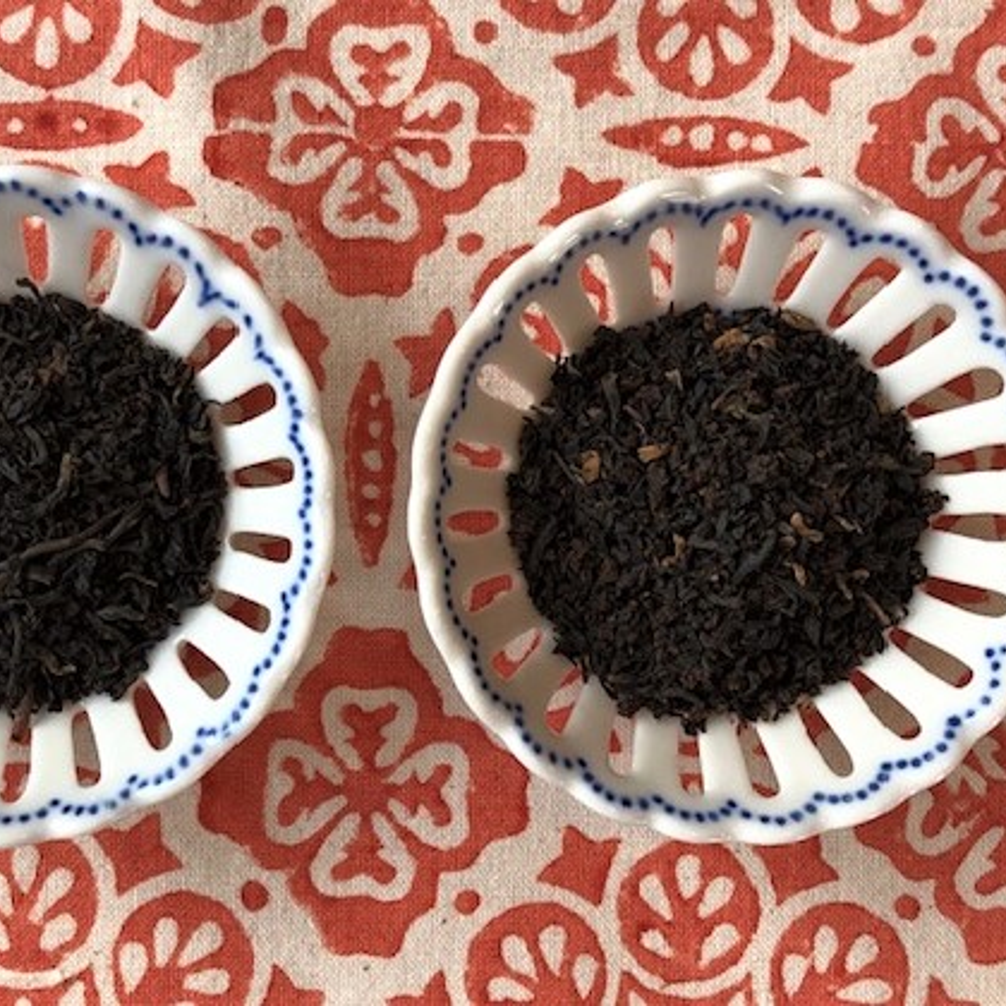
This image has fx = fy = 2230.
Before I do anything, I need to know how wide the pile of black tea leaves at [719, 513] is. In reality, the pile of black tea leaves at [719, 513] is 7.5 centimetres wide.
